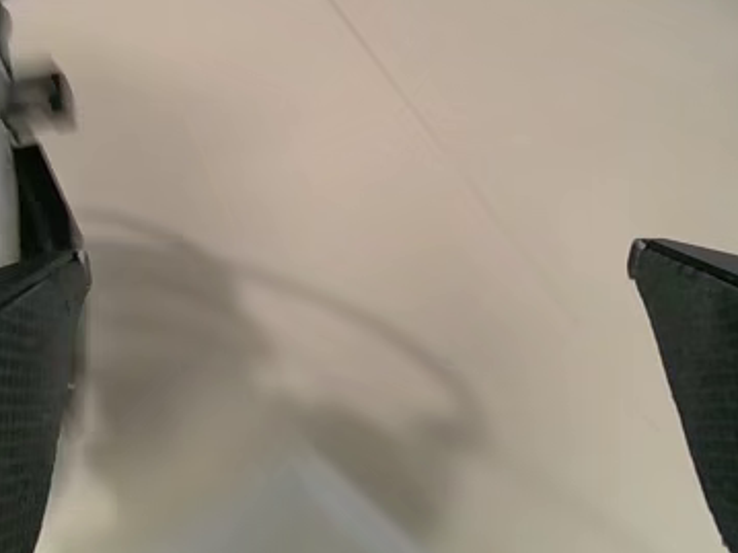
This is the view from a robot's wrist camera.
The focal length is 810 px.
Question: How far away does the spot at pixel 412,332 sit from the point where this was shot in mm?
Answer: 350

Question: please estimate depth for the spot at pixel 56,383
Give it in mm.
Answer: 91

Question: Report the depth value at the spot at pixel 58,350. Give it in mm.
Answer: 92

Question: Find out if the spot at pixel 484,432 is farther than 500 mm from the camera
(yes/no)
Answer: no

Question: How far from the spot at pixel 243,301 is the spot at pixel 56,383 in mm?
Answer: 260

